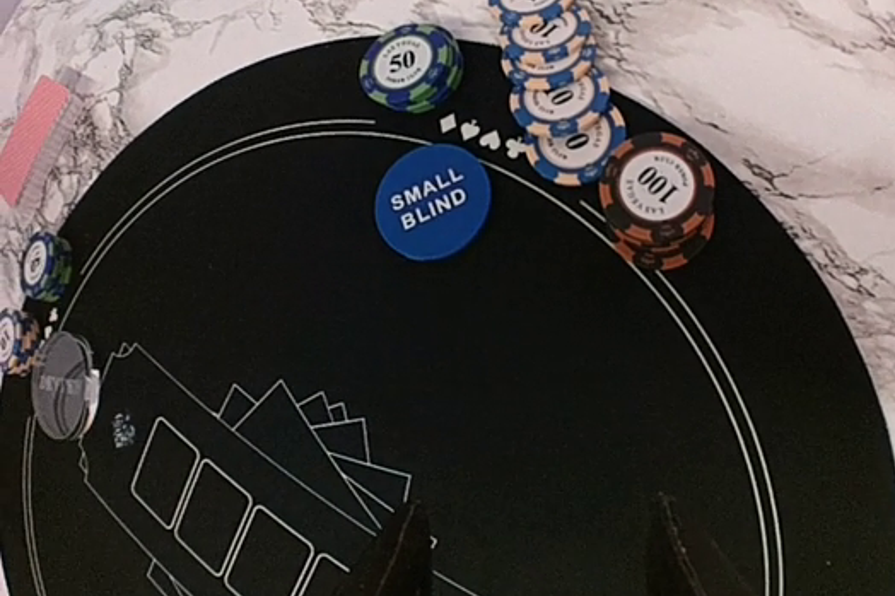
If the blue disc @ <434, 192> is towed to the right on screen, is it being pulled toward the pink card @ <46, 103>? No
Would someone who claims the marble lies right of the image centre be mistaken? No
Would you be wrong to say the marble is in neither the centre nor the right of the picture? Yes
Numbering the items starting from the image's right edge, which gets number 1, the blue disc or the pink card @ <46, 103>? The blue disc
